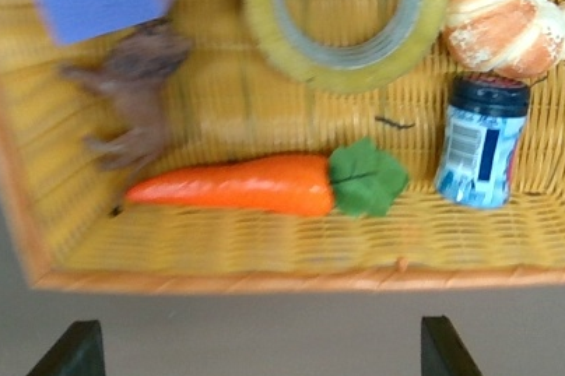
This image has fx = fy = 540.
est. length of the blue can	3.2 inches
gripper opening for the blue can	1.7 inches
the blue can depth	12.7 inches
